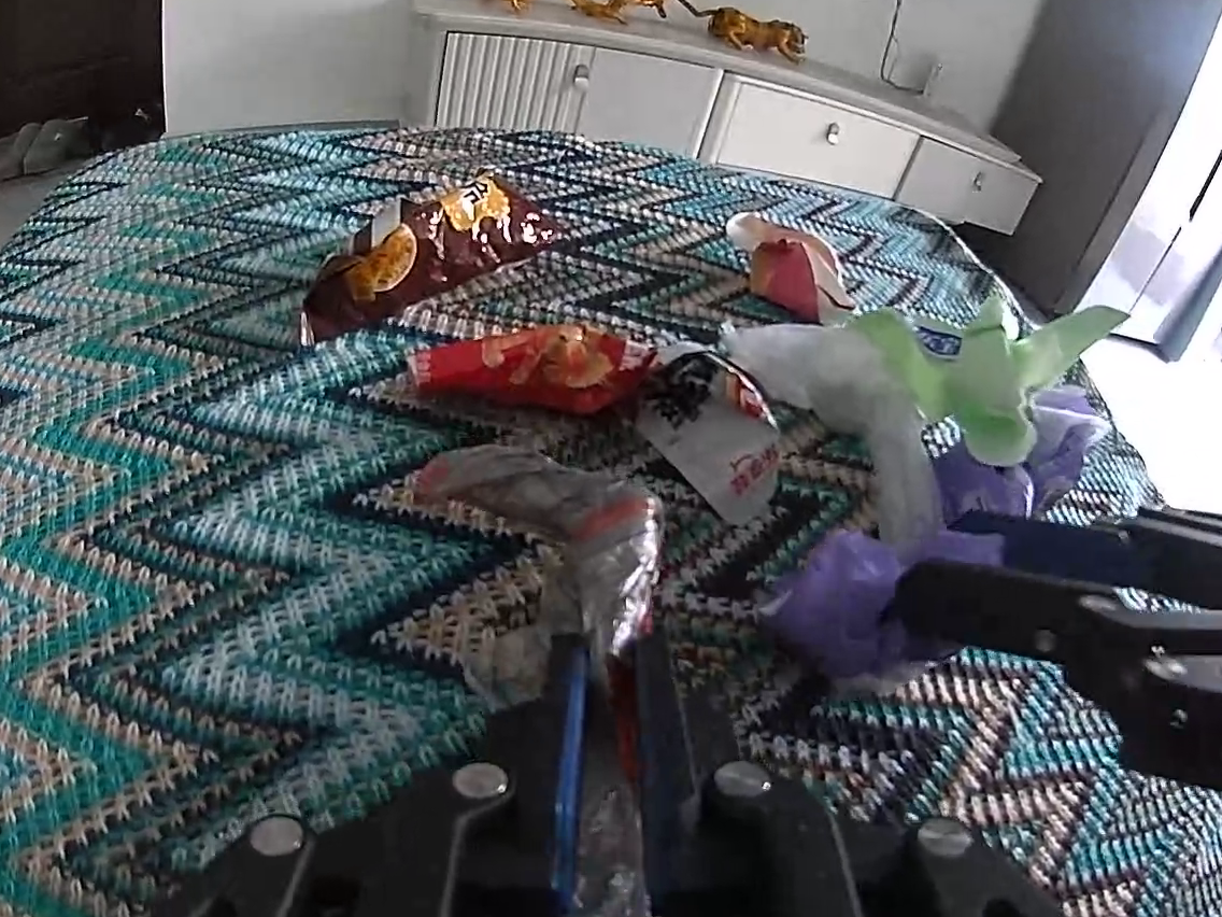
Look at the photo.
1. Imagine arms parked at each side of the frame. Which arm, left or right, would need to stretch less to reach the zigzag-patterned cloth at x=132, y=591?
left
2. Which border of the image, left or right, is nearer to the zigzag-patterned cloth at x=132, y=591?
left
